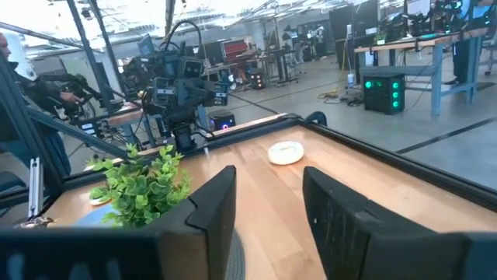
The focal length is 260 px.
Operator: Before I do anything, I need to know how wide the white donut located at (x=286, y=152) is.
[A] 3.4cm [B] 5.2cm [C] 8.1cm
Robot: [C] 8.1cm
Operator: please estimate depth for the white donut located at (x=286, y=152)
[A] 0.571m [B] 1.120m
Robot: [A] 0.571m
